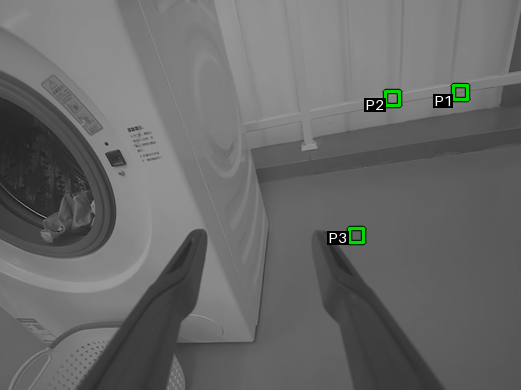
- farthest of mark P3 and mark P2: mark P2
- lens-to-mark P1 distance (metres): 1.089
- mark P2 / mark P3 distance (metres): 0.626
